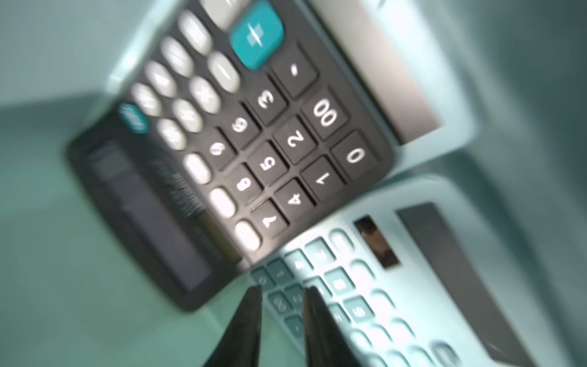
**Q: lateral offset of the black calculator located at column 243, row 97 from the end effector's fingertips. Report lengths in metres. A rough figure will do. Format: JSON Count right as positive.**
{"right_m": -0.02}

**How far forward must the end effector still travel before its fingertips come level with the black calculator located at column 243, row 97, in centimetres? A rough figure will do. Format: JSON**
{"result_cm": 4}

